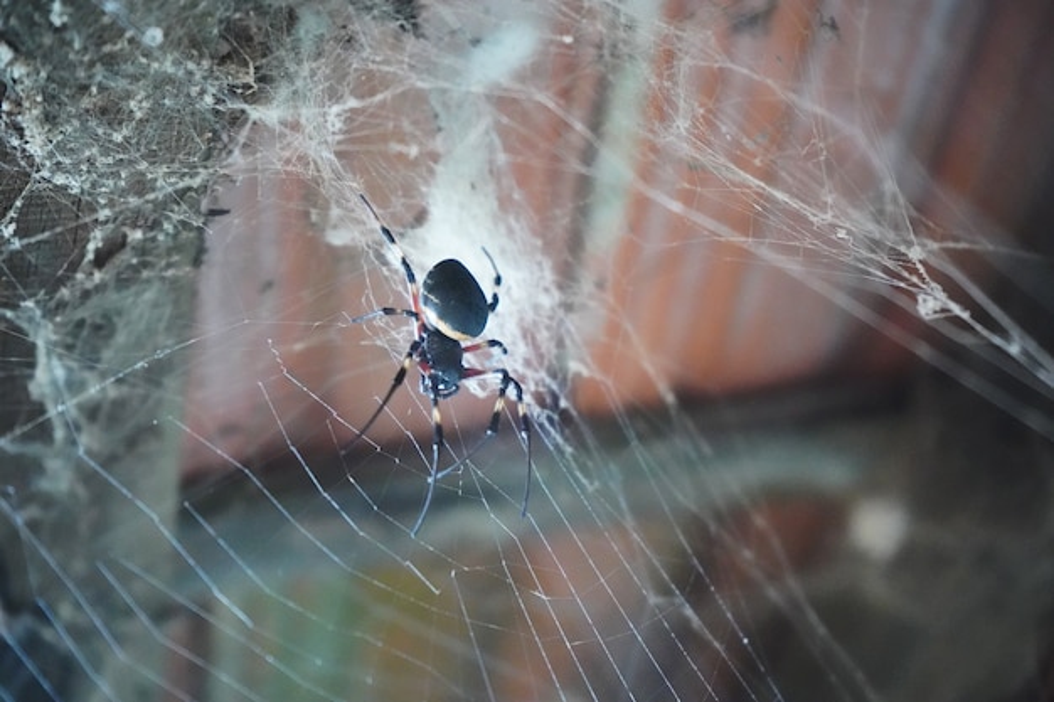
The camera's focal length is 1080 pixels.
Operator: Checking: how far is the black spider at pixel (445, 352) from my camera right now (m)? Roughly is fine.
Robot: The distance from the camera to the black spider at pixel (445, 352) is 0.25 metres.
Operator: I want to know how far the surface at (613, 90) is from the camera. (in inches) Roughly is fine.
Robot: In camera coordinates, the surface at (613, 90) has a depth of 10 inches.
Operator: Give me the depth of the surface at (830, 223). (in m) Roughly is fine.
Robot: In this image, the depth of the surface at (830, 223) is roughly 0.23 metres.
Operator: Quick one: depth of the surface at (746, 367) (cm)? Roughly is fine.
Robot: The surface at (746, 367) is at a depth of 28 centimetres.
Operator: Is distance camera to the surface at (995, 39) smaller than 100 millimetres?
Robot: No
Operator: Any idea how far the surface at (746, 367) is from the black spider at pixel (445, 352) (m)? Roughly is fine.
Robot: distance from the surface at (746, 367) to the black spider at pixel (445, 352) is roughly 0.08 metres
